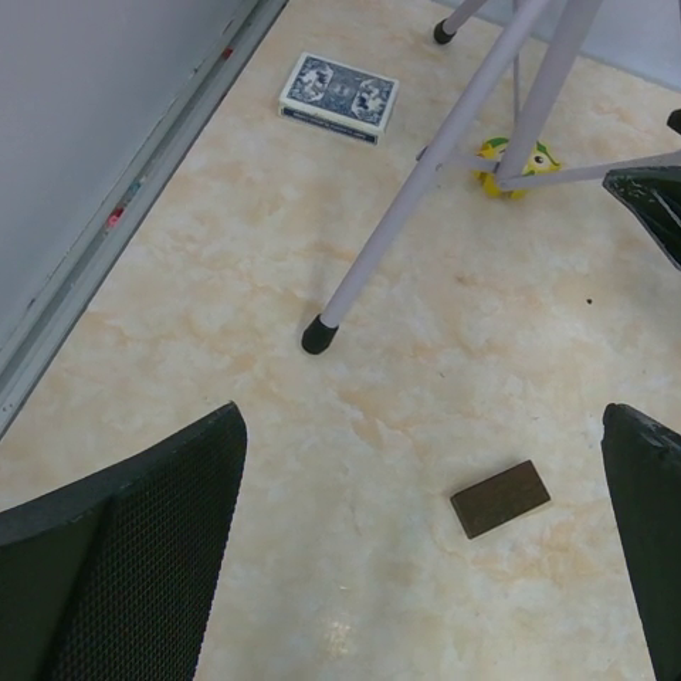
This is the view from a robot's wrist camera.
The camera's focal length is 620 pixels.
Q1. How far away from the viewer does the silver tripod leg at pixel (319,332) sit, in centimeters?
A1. 41.8

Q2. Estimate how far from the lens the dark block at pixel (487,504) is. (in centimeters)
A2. 39.7

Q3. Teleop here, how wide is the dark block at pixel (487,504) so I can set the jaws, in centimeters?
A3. 2.9

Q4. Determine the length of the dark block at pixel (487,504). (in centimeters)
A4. 6.1

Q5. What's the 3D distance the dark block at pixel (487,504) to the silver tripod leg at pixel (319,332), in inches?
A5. 6.3

